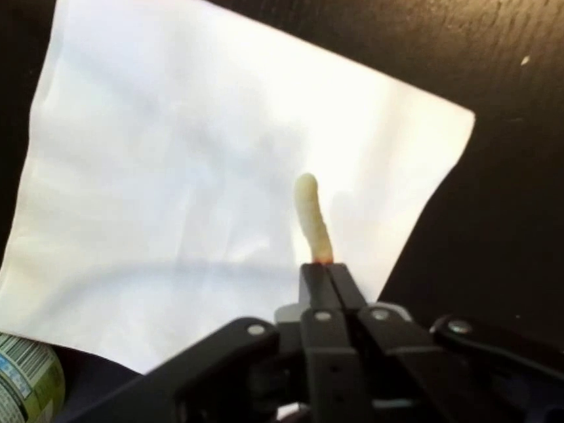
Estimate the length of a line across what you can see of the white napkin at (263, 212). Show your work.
True span ≈ 16.7 cm
Endpoints: (29, 145), (399, 252)
Apparent span = sqrt((399 - 29)^2 + (252 - 145)^2) = 385 px
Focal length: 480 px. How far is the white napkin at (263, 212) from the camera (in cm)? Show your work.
Depth = focal length * true span / apparent span = 480 * 16.7 / 385 = 20.8 cm
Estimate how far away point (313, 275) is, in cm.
15.6
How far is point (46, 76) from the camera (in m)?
0.198
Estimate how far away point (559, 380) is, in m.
0.100
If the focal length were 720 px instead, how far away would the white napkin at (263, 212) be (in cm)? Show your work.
Depth = focal length * true span / apparent span = 720 * 16.7 / 385 = 31.2 cm
